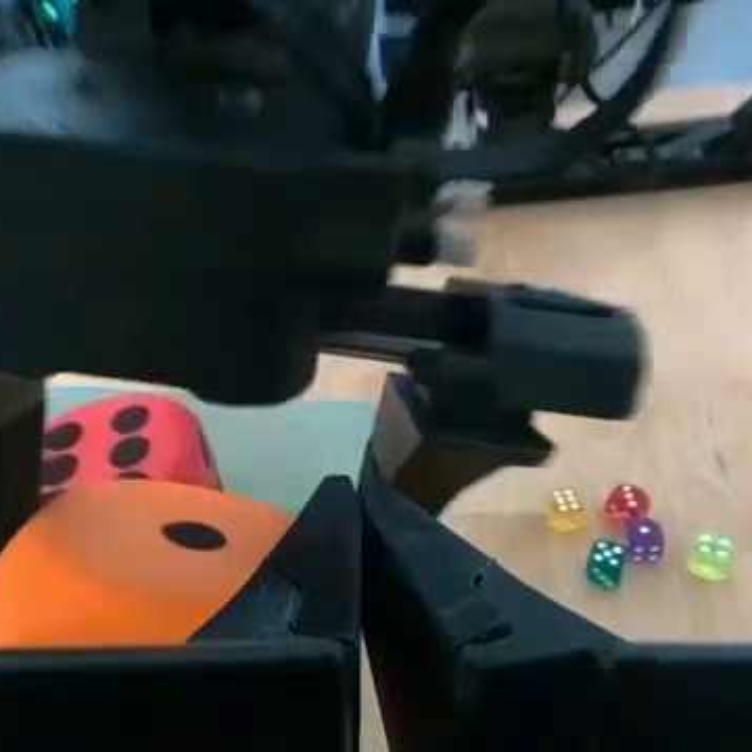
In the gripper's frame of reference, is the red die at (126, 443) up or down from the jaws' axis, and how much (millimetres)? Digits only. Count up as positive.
-56

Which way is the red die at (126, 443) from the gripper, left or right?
left

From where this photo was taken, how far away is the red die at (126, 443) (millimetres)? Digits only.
262

